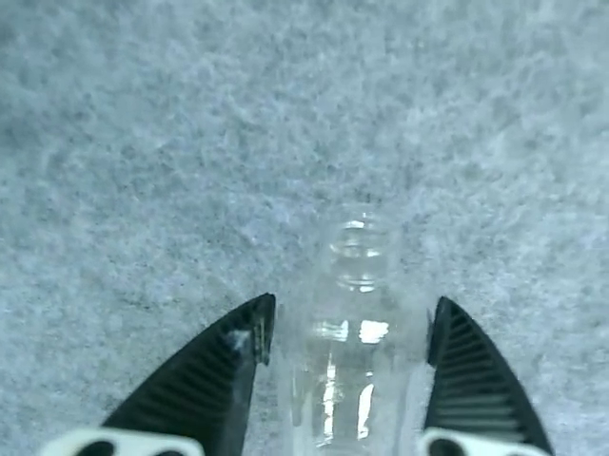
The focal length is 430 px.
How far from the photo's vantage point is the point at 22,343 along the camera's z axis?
0.513 ft

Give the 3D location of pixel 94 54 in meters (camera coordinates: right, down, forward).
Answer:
(-0.055, -0.044, 0.107)

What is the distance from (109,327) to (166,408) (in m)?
0.079

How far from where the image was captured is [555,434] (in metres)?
0.158

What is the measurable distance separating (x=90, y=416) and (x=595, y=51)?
8.19 inches

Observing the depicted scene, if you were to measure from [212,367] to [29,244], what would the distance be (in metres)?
0.082

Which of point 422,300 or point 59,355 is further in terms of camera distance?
point 59,355

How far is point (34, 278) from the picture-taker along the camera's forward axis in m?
0.142

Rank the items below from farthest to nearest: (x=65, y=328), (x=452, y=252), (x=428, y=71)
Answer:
(x=65, y=328) > (x=452, y=252) > (x=428, y=71)

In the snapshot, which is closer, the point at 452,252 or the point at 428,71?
the point at 428,71

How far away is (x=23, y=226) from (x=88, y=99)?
0.162 feet

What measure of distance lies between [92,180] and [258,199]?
0.048m

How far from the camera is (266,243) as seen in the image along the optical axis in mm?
129

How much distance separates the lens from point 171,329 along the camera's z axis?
0.486 feet

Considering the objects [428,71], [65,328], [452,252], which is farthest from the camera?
[65,328]

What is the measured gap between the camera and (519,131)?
109mm

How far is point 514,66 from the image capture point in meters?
0.102

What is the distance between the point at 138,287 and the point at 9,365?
0.070 m

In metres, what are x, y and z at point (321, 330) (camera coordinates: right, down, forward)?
(0.002, 0.032, 0.136)

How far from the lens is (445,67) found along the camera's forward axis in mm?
103

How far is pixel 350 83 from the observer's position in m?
0.106

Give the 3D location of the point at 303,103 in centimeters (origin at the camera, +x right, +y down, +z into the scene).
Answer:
(-0.3, -3.2, 10.9)

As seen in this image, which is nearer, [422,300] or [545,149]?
[545,149]
